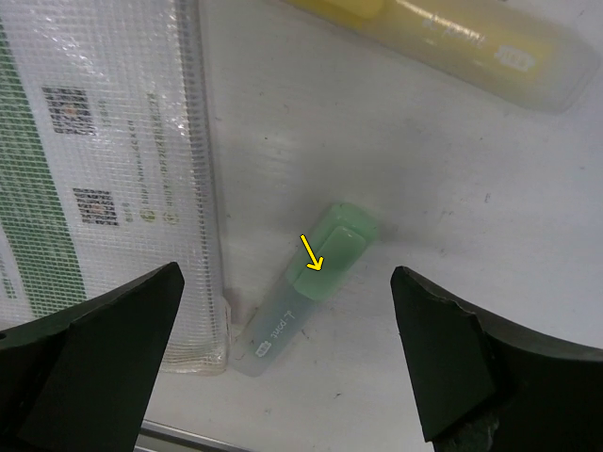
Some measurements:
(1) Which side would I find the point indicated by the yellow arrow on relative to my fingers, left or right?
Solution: I'd say right.
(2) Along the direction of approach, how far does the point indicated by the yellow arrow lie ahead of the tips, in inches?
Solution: 0.5 inches from the fingertips.
